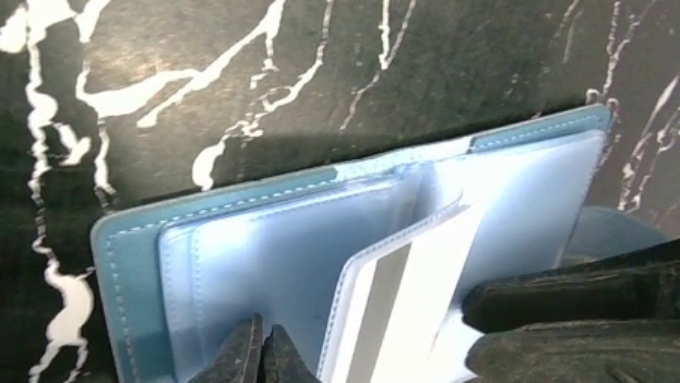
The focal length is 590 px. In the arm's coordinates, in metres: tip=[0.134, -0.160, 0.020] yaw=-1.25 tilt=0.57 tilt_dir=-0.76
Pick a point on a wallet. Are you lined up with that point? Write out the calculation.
Wallet: at (380, 304)
Spot straight below the gripper: (246, 315)
Error right in the picture ≈ 0.027 m
Error up in the picture ≈ 0.008 m
Picture right, in the arm's axes = (cos(yaw), sin(yaw)) = (cos(-1.25), sin(-1.25)) = (0.315, -0.949)
Picture up, in the arm's axes = (-sin(yaw), cos(yaw)) = (0.949, 0.315)
Move = error right × picture right + error up × picture up = 0.027 × (0.315, -0.949) + 0.008 × (0.949, 0.315) = (0.016, -0.023) m
Target = tip + move = (0.134, -0.160) + (0.016, -0.023) = (0.150, -0.183) m
Length of the move = √(0.016² + (-0.023)²) = 0.028 m
Lined up (within 0.02 m)? 0.028 ≥ 0.02, so no
